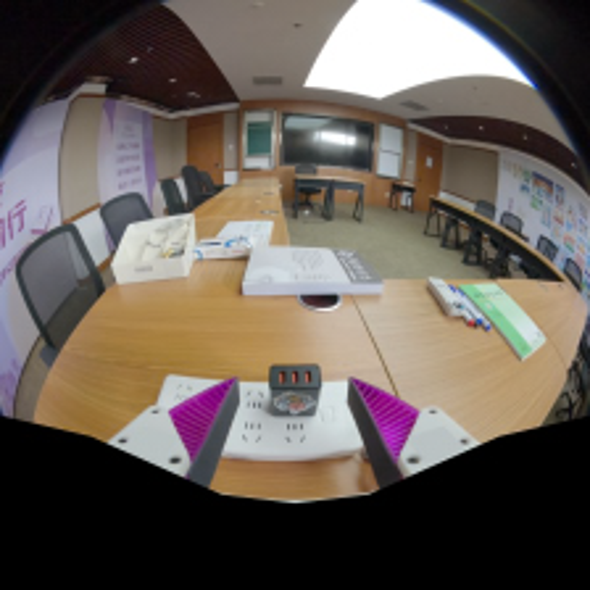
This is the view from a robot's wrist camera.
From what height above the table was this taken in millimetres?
244
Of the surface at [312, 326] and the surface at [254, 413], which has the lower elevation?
surface at [312, 326]
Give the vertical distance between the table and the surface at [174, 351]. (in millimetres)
0
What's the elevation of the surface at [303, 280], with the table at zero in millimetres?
27
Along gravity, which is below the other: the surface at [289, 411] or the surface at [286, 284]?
surface at [286, 284]
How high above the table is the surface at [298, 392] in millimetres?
75
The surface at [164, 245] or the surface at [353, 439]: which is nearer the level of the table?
surface at [353, 439]
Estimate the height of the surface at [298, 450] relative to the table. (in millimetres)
29
